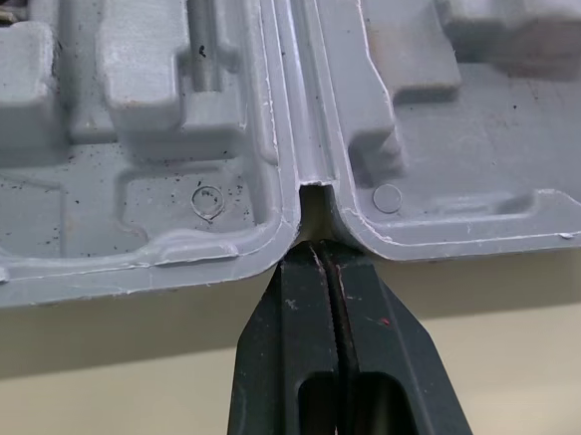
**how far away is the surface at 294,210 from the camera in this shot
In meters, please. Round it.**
0.08

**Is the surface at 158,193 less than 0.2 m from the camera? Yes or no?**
Yes.

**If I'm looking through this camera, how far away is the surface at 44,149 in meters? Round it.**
0.09

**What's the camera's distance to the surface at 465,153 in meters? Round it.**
0.11

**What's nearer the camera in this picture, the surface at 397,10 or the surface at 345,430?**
surface at 345,430

